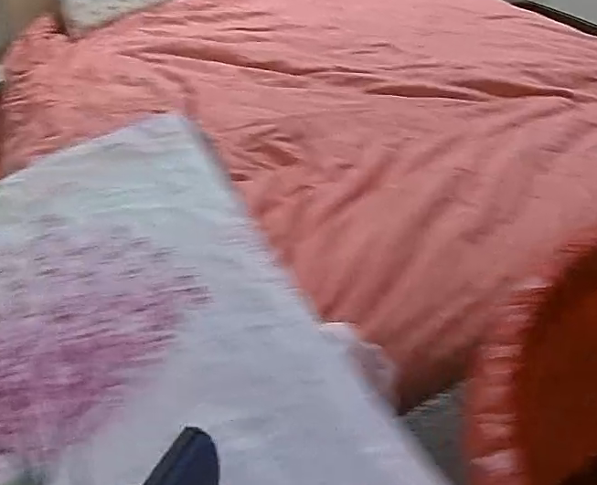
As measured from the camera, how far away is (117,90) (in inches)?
48.45

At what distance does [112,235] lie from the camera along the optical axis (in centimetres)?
30.7

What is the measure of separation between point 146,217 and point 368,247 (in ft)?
1.215

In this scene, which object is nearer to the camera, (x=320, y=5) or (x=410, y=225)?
(x=410, y=225)

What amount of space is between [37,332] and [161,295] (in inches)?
2.67

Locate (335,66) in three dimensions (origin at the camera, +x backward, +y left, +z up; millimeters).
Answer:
(-1164, -66, 376)

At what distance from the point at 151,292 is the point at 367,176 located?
55.9 cm

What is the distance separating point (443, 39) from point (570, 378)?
110.5 centimetres

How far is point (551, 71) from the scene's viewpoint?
3.275ft

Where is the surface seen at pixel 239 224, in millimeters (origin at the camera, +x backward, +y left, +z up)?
(-293, 31, 10)

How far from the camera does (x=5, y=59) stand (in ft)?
5.419

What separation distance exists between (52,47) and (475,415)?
5.849 ft

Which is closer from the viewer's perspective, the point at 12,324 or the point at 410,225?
the point at 12,324

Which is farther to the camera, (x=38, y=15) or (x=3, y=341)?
(x=38, y=15)

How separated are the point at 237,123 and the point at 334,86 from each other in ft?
0.735

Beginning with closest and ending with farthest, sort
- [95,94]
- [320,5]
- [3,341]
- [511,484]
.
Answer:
[511,484]
[3,341]
[95,94]
[320,5]

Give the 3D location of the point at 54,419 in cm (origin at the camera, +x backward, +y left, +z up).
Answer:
(-21.1, 10.5, -6.9)

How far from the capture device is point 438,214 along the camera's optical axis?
2.209ft

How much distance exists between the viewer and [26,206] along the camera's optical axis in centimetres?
35.4

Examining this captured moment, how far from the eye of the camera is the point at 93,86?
1.293 m

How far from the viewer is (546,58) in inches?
42.74

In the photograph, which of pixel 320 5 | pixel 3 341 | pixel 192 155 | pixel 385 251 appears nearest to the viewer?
pixel 3 341

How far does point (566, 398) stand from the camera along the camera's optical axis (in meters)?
0.297
